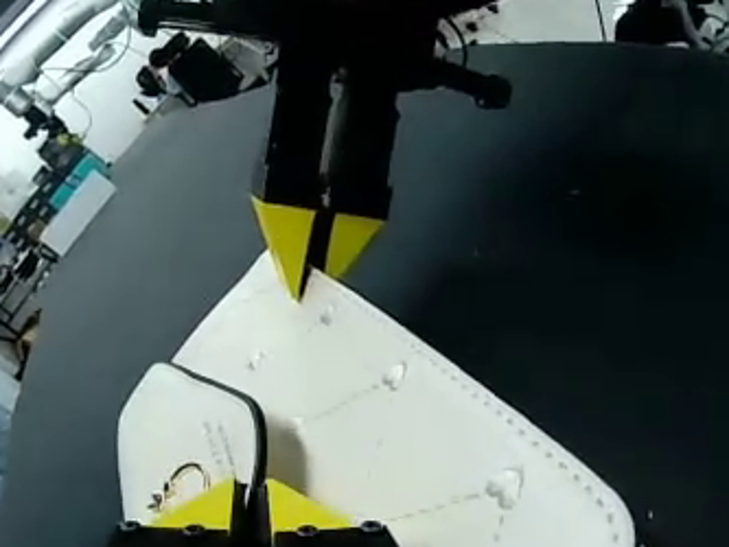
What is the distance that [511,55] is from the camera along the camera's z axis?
0.309 m

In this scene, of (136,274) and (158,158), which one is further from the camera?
(158,158)

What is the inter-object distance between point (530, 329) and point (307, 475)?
98 millimetres

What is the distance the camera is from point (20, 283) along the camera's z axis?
3868 mm

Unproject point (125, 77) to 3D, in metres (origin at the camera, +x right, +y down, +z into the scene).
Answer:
(-2.525, -2.303, 4.393)

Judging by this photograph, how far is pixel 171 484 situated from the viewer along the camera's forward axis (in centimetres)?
13.6

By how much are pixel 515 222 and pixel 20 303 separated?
5.519 metres

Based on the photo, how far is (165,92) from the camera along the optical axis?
14.465 ft

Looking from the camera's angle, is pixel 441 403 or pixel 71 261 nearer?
pixel 441 403

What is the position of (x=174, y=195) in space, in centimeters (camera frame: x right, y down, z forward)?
(-29.8, -13.0, 69.0)

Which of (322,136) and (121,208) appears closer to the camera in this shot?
(322,136)

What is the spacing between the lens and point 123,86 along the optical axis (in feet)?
14.456

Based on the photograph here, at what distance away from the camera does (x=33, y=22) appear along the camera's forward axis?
3769mm

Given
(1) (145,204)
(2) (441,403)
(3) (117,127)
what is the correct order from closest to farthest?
(2) (441,403) < (1) (145,204) < (3) (117,127)

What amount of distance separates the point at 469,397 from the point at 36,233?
208.95 inches

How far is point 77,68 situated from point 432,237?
251.9cm

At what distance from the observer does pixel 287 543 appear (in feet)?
0.256

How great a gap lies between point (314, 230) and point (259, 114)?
1.807 feet

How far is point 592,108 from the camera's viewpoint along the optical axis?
223mm

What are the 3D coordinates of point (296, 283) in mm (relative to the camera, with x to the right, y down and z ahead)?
(-26, 4, 177)

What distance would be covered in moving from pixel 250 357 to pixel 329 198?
71 millimetres

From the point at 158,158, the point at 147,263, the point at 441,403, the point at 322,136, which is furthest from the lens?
the point at 158,158

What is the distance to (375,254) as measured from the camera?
10.23 inches
